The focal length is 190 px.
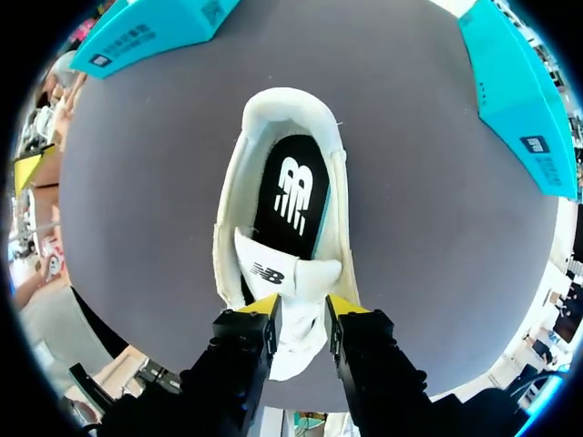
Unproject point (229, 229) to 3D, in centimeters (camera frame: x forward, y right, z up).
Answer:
(11.4, -4.7, -0.4)

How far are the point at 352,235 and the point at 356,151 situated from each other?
89 millimetres

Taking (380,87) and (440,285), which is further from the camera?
(440,285)

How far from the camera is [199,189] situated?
0.632 ft

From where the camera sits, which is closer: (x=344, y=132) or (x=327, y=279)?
(x=327, y=279)

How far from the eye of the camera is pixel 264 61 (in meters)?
0.162

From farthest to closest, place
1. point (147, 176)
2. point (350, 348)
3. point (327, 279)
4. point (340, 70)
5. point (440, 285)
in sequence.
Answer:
1. point (440, 285)
2. point (147, 176)
3. point (340, 70)
4. point (327, 279)
5. point (350, 348)

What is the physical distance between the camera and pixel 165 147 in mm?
182

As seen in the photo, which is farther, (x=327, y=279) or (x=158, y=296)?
(x=158, y=296)

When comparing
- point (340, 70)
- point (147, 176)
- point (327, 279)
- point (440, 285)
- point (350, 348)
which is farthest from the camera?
point (440, 285)

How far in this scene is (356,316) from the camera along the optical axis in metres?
0.080

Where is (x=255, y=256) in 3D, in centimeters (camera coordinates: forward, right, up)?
(10.1, -2.6, -1.7)

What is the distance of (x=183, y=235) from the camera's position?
0.203 metres

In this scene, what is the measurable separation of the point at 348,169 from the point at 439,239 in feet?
0.488

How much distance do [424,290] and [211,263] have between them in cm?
27.9

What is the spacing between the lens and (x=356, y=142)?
7.16 inches

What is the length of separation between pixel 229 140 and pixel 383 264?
0.223 metres

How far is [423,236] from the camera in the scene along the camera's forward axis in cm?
20.0

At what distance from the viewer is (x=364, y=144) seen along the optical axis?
0.598 ft

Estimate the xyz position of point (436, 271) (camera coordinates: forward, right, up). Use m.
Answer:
(0.209, 0.179, -0.064)

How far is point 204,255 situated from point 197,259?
0.046 feet

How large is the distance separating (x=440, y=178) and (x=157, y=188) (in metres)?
0.356

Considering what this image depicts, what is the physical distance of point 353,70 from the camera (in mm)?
164
